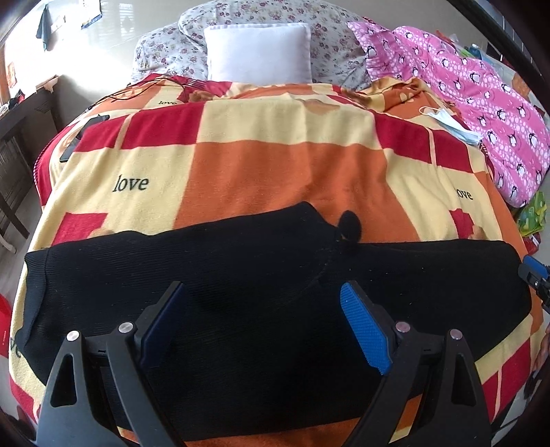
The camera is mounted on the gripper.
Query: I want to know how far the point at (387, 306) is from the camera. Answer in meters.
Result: approx. 0.116 meters
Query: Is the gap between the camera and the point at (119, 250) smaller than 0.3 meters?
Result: yes
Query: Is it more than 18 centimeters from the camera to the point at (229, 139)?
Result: yes
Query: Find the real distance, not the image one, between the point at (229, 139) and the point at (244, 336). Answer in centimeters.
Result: approx. 20.9 centimeters
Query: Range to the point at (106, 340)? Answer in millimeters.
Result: approx. 56 millimeters
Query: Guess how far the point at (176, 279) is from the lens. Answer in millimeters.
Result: approx. 124 millimeters
